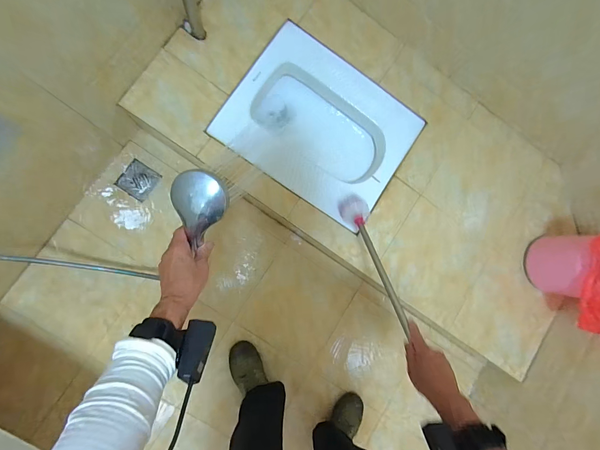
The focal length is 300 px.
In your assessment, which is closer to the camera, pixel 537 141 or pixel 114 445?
pixel 114 445

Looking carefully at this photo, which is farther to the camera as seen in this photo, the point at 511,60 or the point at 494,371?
the point at 494,371

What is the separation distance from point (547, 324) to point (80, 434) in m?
1.230

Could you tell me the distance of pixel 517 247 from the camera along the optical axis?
0.972 meters

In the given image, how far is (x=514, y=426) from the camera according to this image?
0.959 metres

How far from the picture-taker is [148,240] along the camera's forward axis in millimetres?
974

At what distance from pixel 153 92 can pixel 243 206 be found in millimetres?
396

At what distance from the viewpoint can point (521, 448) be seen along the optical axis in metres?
0.921

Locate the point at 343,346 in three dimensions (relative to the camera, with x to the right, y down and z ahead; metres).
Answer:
(0.147, 0.414, 1.033)

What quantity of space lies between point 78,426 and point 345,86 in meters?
0.945

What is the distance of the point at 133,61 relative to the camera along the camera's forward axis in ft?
2.557

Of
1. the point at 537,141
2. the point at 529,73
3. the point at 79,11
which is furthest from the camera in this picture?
the point at 537,141

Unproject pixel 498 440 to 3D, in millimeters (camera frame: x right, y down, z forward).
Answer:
(261, 284, 400)

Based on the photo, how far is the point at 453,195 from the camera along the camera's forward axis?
37.39 inches

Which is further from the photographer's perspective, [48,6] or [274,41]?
[274,41]

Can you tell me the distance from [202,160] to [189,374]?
0.628 m

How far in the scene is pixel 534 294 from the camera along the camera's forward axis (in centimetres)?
98.0

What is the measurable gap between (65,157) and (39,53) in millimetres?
316

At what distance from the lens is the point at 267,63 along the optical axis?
88.5 cm

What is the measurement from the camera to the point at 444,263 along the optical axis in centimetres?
94.3

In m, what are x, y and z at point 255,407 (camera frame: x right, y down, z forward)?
(-0.134, 0.550, 0.914)

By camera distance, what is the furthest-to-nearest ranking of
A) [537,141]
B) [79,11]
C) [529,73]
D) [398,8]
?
[537,141]
[398,8]
[529,73]
[79,11]

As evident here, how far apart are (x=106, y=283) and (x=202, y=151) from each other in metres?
0.494
